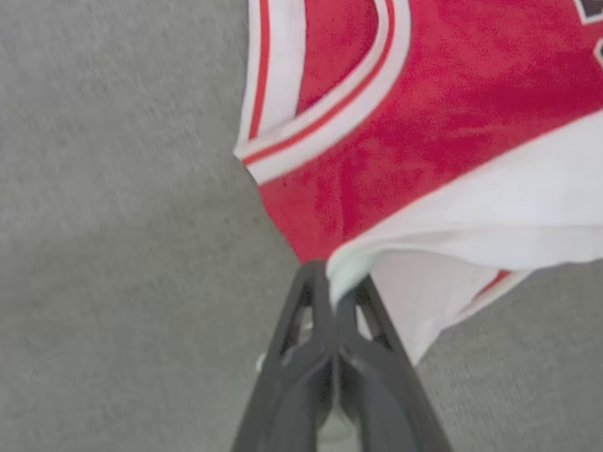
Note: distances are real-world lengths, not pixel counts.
how far apart the spot at pixel 43,149 and the spot at pixel 568,105 -> about 213 millimetres
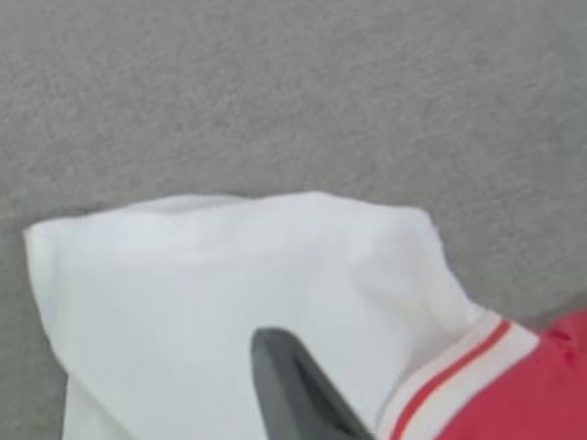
how far apart the spot at pixel 529,50 and the spot at pixel 51,19 -> about 198 millimetres
